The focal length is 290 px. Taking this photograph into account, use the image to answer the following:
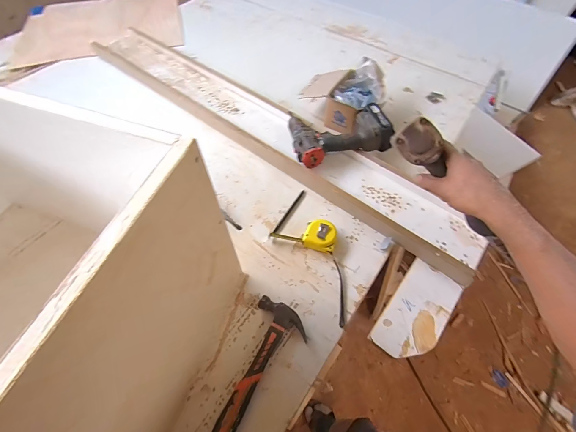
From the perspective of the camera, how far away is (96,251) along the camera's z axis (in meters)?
0.223

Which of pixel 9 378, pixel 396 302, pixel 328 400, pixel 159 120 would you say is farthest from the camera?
pixel 328 400

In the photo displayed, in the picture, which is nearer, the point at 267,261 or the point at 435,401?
the point at 267,261

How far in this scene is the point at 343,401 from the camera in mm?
1122

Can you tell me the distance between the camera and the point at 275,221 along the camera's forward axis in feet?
2.131

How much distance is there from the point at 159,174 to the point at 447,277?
569 mm

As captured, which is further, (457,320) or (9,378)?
(457,320)

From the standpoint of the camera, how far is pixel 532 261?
0.321m

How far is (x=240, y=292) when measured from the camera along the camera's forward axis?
564mm

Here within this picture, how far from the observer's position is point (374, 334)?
523 mm

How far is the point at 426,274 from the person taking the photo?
1.942 feet

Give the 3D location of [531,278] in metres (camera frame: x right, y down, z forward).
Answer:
(0.280, 0.072, 0.326)

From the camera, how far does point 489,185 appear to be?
346mm

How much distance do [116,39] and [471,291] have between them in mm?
1791

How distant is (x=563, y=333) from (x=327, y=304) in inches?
13.15

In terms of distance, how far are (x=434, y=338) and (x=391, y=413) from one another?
2.642ft

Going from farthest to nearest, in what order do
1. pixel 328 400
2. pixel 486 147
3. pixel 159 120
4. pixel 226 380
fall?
pixel 486 147, pixel 328 400, pixel 159 120, pixel 226 380

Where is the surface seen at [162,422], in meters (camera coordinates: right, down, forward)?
(-0.186, 0.306, 0.433)

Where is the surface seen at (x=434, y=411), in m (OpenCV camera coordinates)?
(0.569, 0.757, 1.110)

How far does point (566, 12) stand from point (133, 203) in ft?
8.421

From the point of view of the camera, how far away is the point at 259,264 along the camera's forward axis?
59.4 cm

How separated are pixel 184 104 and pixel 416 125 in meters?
0.654

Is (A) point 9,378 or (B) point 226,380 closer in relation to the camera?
(A) point 9,378
